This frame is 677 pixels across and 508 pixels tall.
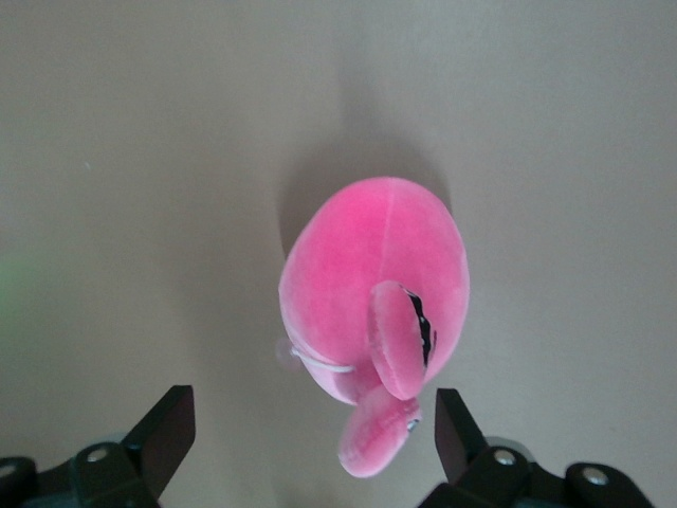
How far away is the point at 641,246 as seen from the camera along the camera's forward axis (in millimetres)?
333

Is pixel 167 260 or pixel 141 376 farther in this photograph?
pixel 141 376

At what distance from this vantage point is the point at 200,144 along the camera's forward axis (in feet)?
1.18

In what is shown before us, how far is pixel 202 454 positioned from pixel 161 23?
463mm

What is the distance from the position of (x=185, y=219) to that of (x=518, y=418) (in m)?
0.38

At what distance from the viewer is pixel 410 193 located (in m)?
0.29

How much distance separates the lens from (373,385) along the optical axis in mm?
258

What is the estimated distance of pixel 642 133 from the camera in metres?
0.30

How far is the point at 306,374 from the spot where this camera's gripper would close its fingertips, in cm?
27.6

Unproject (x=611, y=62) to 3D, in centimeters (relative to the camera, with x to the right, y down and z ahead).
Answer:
(19.4, -14.0, 29.2)

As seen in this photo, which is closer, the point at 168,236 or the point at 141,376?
the point at 168,236

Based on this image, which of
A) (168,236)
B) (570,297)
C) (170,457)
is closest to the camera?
(170,457)

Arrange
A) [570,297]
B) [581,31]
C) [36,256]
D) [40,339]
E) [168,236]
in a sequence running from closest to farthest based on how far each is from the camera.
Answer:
[581,31], [570,297], [168,236], [36,256], [40,339]

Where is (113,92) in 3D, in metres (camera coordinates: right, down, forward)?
(-0.199, -0.145, 0.355)

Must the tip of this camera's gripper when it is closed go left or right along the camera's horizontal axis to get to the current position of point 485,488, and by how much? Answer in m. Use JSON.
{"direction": "right", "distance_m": 0.043}

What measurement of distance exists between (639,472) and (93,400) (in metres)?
0.61

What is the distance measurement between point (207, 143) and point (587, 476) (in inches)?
13.83

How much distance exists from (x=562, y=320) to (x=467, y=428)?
0.967 ft

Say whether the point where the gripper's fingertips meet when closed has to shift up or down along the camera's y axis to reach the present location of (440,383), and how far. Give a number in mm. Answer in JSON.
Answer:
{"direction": "down", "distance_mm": 64}

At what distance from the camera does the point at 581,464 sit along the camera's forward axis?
0.333 ft

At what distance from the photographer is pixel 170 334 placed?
44.0 centimetres

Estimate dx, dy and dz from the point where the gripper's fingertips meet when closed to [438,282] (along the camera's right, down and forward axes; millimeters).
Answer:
(74, -47, 104)

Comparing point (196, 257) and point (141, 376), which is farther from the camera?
point (141, 376)

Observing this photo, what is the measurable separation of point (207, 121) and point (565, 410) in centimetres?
43.1

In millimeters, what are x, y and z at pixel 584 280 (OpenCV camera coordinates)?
(210, 19, 351)

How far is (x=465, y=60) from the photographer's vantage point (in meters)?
0.31

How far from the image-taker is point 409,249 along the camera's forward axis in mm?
266
